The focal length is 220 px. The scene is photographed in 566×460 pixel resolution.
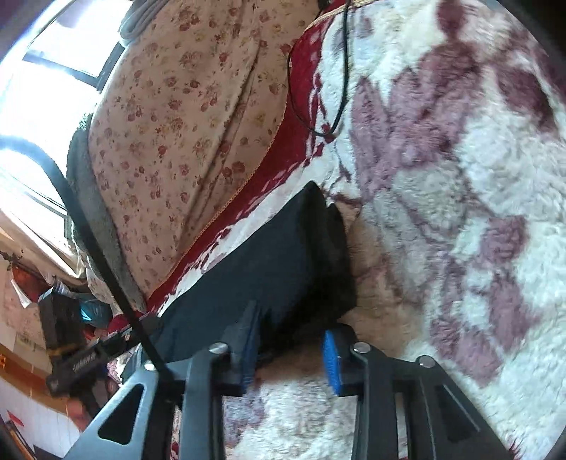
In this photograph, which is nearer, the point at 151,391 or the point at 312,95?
the point at 151,391

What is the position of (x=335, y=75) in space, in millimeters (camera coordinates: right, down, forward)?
(47, -151, 141)

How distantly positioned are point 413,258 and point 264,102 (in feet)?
1.16

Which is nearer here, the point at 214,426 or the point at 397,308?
the point at 214,426

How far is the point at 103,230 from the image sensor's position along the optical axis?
0.55 meters

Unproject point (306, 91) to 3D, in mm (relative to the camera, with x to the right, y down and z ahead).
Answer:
(31, -198, 221)

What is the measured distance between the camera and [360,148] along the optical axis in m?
0.14

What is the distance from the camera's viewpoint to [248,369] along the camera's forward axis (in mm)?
75

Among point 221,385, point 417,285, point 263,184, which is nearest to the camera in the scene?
point 221,385

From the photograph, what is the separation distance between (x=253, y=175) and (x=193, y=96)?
0.783 feet

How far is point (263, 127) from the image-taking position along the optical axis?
1.113 ft

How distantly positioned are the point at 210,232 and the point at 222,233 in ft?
0.34

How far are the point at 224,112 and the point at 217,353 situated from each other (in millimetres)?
404

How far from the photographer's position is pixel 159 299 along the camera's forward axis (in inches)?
22.26

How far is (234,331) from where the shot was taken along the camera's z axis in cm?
9.0

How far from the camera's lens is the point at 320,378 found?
10.6cm

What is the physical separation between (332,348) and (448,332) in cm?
5.0

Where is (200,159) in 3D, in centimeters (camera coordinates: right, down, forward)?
(-16.3, -17.7, 38.9)

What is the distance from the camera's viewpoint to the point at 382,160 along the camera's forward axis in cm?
11.3

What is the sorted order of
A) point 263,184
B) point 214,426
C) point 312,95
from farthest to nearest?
point 263,184, point 312,95, point 214,426

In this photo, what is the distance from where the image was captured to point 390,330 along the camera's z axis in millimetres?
95

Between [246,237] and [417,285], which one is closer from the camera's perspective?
[417,285]

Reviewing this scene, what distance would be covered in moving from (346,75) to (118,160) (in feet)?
1.96
